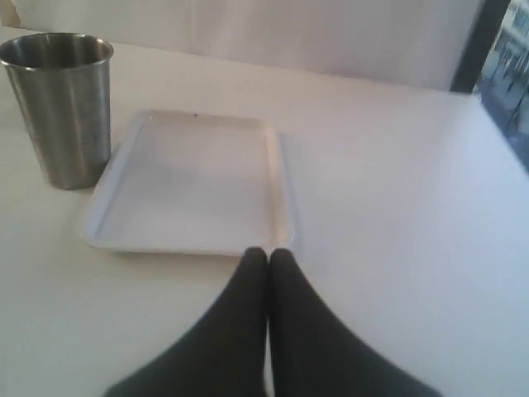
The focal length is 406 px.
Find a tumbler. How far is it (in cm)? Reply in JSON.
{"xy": [62, 108], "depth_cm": 33.0}
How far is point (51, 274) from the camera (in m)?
0.309
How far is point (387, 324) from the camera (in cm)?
31.3
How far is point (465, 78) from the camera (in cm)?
70.9
